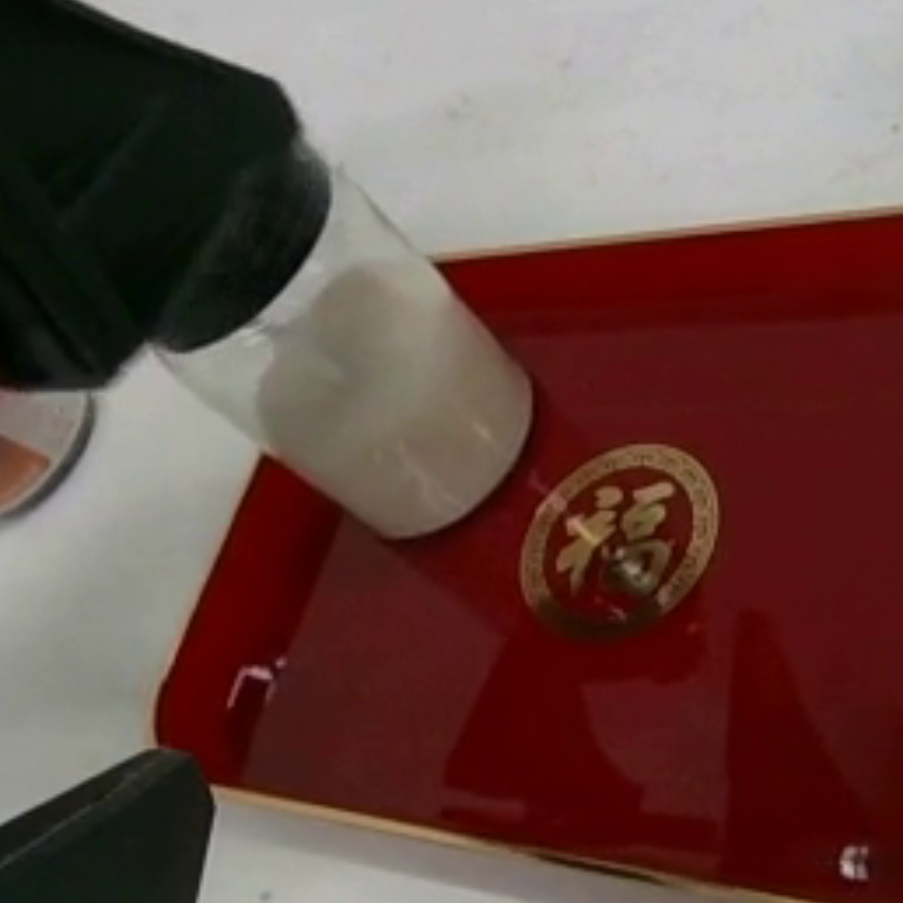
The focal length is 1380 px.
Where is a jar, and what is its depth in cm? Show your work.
Pixel: (316, 334)
Edges: (264, 449), (440, 273)
Size in the image = sqrt((440 - 264)^2 + (449 - 273)^2) = 249 px
Real size ≈ 6.2 cm
Distance from the camera = focal length * real size / size in the image = 1380 * 6.2 / 249 = 34.4 cm
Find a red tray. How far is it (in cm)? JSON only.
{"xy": [712, 652], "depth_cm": 31.4}
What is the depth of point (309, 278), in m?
0.31
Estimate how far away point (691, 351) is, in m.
0.36
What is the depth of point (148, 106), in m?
0.28
